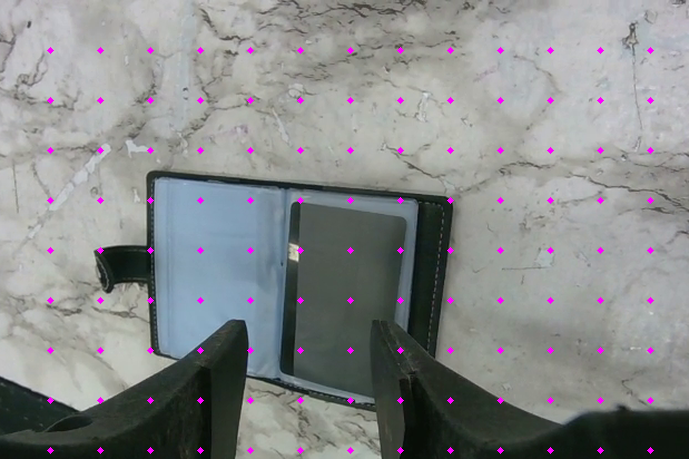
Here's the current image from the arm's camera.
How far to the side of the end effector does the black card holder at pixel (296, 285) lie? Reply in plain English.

Maybe 0.9 cm to the left.

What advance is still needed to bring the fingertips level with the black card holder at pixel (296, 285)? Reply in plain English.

About 5.8 cm along the axis.

